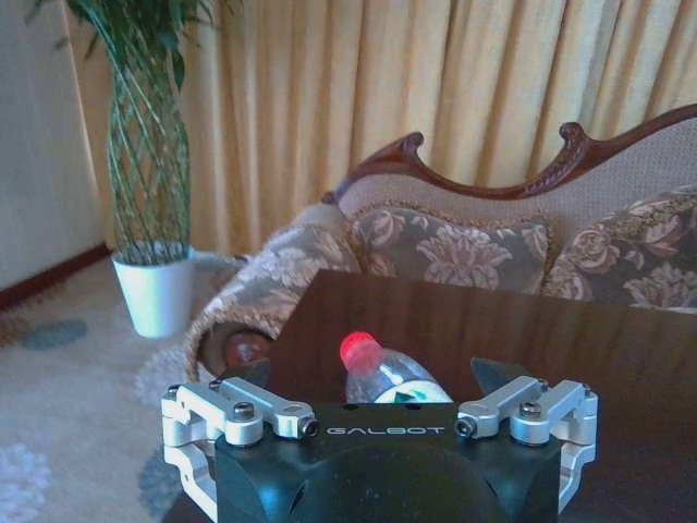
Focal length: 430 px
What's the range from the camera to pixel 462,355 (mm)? The depth is 423 millimetres.
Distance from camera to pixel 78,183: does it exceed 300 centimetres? No.
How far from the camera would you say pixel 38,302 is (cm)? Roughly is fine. That's 205 centimetres.
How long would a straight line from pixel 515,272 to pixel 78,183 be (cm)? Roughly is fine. They're about 230 centimetres apart.
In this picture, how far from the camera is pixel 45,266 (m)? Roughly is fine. Looks like 2.18 metres.
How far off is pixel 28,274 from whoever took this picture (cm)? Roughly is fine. It's about 209 centimetres away.
